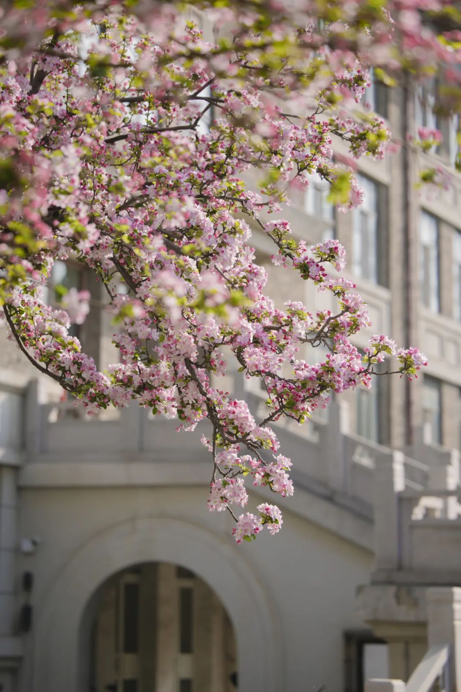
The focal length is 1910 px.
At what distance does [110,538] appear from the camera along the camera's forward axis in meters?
25.5

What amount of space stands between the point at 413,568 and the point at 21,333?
26.9 ft

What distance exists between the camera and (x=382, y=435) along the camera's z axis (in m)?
38.9

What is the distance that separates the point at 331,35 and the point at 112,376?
4.50m

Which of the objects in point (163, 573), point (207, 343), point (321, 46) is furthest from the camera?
point (163, 573)

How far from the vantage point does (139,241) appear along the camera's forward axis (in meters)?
13.0

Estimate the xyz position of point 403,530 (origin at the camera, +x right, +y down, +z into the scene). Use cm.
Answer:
(191, 203, 2109)

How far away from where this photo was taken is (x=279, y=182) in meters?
14.4

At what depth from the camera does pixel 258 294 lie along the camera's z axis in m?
13.9

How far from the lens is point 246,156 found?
13.7 meters

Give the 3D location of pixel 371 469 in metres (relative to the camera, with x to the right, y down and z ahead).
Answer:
(1.77, 1.55, 24.07)

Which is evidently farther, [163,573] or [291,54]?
[163,573]

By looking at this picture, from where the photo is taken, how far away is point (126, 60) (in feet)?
46.5

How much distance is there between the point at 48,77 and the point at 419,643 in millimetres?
9246

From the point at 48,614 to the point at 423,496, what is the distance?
21.4 feet

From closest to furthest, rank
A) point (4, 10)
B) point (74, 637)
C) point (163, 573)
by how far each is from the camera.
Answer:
point (4, 10) → point (74, 637) → point (163, 573)

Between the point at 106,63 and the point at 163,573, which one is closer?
the point at 106,63

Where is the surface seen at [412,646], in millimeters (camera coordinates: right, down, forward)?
(2008, 3304, 21032)

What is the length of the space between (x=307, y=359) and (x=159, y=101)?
63.1 ft

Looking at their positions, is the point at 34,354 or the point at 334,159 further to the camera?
the point at 334,159

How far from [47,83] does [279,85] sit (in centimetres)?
288

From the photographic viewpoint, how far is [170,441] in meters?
25.4

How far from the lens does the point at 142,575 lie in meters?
31.7
